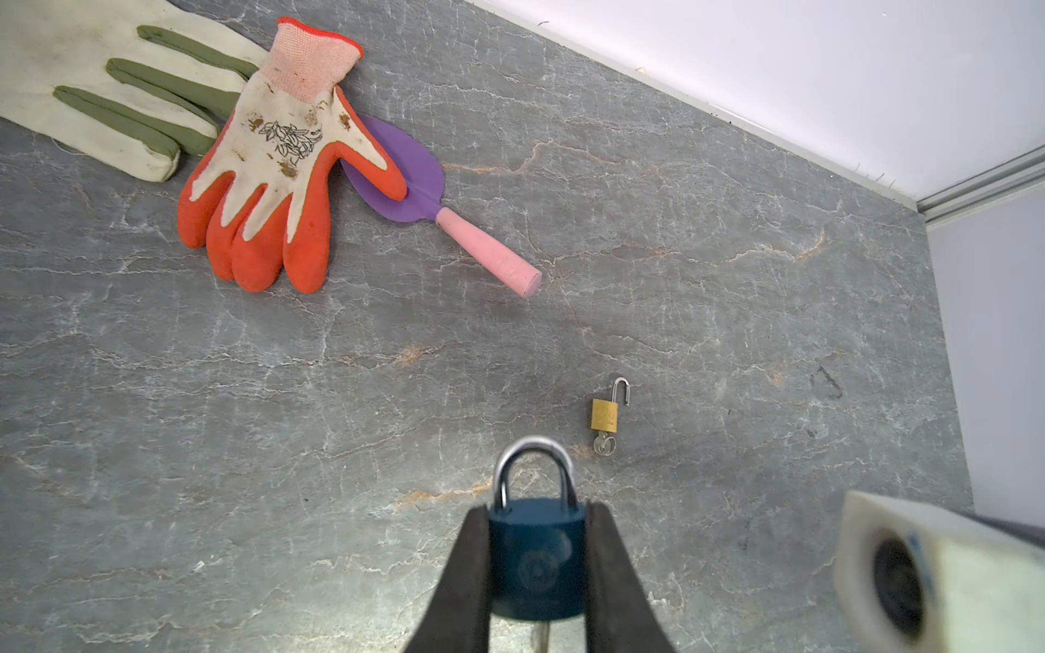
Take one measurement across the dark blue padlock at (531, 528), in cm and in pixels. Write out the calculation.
Actual span ≈ 2.1 cm
Opposite edges: (490, 528), (584, 528)
Apparent span = 584 - 490 = 94 px
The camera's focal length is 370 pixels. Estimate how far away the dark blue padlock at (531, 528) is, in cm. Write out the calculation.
Distance = focal length * actual span / apparent span = 370 * 2.1 / 94 = 8.3 cm
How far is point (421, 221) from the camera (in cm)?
32.3
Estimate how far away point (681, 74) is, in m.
0.457
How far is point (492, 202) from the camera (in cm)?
34.8
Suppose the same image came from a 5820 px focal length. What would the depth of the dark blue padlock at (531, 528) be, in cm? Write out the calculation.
Distance = focal length * actual span / apparent span = 5820 * 2.1 / 94 = 130.0 cm
